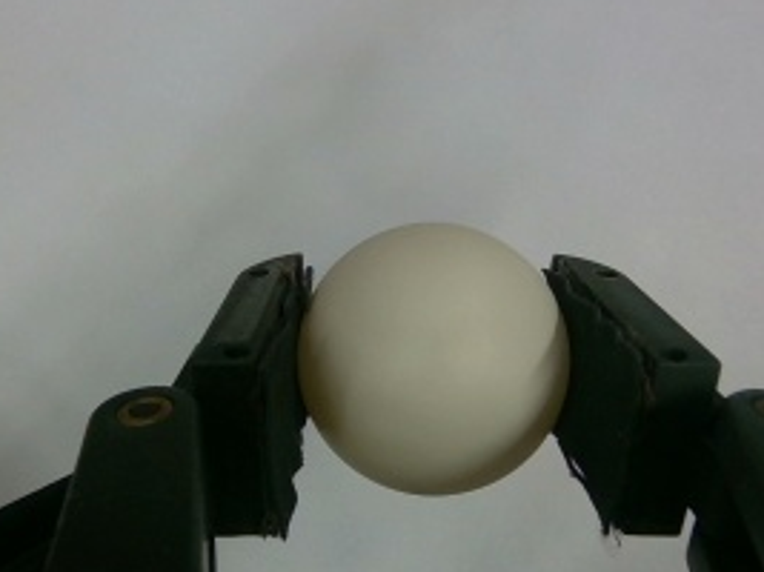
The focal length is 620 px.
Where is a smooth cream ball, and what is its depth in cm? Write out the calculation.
Location: (433, 356)
Edges: (299, 358), (567, 358)
Span in the image = 567 - 299 = 268 px
Actual span: about 4.0 cm
Depth = focal length * actual span / span in the image = 620 * 4.0 / 268 = 9.3 cm
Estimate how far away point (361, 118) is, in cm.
25.6
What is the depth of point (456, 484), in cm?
8.8
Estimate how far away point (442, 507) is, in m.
0.229
